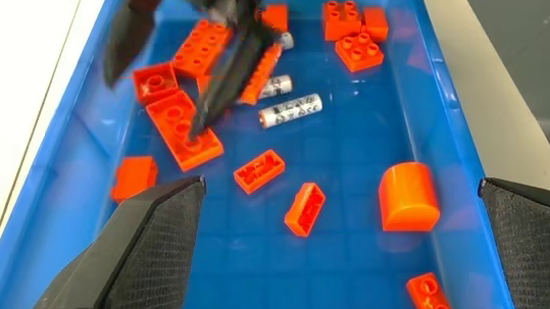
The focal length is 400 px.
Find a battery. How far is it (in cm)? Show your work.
Pixel: (278, 114)
Endpoints: (259, 120), (321, 101)
Span in the image = √((321 - 259)² + (120 - 101)²) = 65 px
True span ≈ 4.7 cm
Depth = focal length · true span / span in the image = 400 · 4.7 / 65 = 28.9 cm
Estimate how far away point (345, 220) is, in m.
0.249
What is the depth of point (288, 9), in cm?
35.1
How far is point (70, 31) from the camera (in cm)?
35.0
